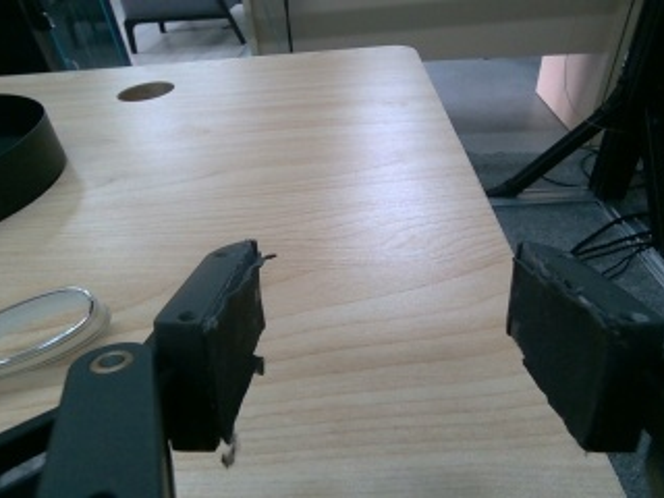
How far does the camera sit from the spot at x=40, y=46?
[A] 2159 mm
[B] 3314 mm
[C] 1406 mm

C

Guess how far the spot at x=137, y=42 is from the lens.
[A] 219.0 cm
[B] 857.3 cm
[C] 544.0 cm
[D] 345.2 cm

D

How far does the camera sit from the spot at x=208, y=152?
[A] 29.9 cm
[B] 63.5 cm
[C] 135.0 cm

A

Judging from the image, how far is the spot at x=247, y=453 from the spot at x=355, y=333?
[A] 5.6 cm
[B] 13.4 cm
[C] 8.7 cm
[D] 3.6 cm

A

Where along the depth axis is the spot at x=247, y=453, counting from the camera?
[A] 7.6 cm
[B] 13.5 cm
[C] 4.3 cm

B

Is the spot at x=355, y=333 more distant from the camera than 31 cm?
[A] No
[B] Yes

A

